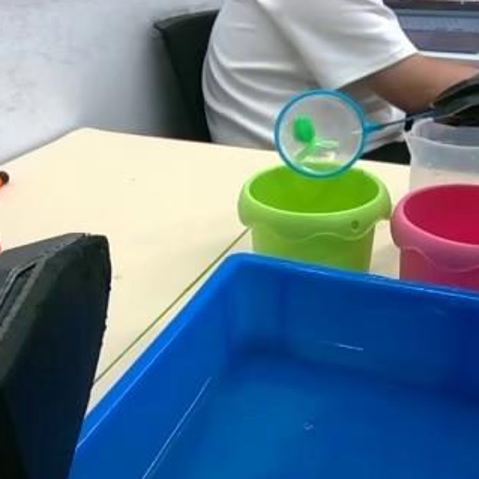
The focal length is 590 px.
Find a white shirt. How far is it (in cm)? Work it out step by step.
Position in the image: (305, 24)
Endpoints: (209, 49), (387, 8)
Size in the image = sqrt((387 - 209)^2 + (49 - 8)^2) = 183 px
Physical size ≈ 30.7 cm
Depth = focal length * physical size / size in the image = 590 * 30.7 / 183 = 99.0 cm
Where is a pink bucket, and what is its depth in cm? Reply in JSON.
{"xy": [442, 251], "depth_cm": 36.5}
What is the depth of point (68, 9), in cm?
86.2
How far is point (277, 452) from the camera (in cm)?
33.4
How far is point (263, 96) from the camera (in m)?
0.993
